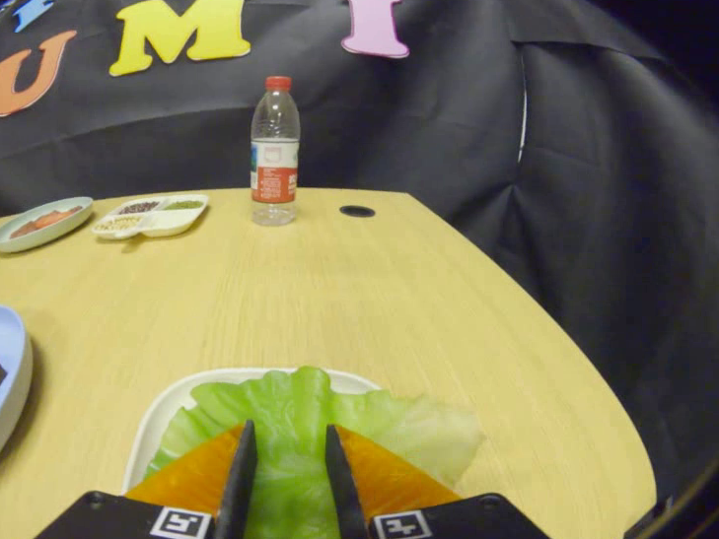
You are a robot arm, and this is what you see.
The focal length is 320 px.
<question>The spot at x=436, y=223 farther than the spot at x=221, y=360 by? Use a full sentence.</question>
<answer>Behind the spot at x=221, y=360, at a greater camera distance, sits the spot at x=436, y=223, by 324mm.</answer>
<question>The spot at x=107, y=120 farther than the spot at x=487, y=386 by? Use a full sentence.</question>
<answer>Behind the spot at x=487, y=386, at a greater camera distance, sits the spot at x=107, y=120, by 293mm.</answer>
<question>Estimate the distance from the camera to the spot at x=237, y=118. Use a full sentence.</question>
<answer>Judging by eye, the spot at x=237, y=118 is 620mm from the camera.</answer>
